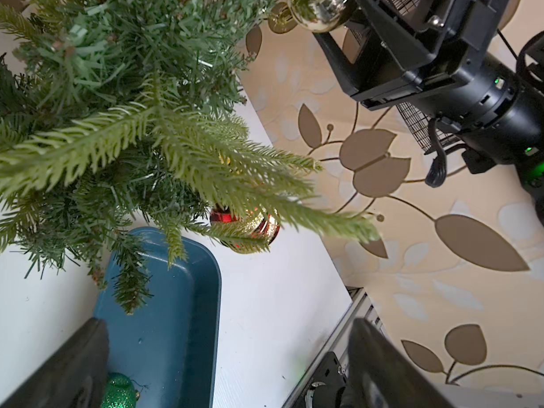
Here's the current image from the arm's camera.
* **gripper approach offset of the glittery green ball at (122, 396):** 11.7 cm
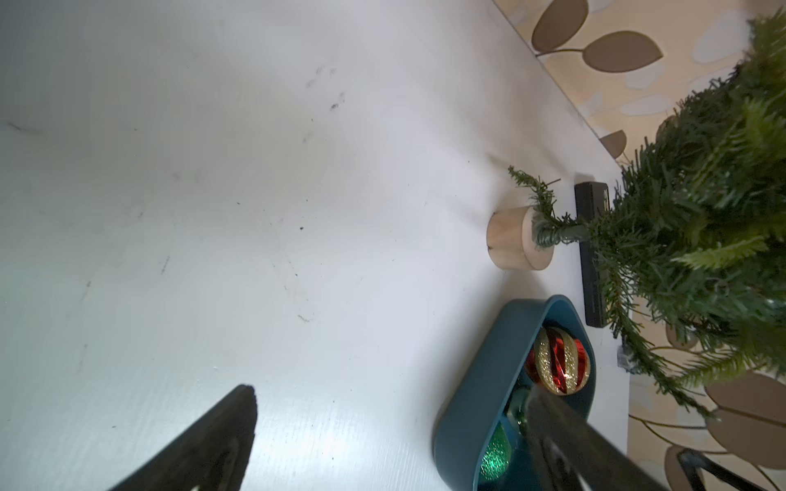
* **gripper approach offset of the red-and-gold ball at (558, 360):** 18.5 cm
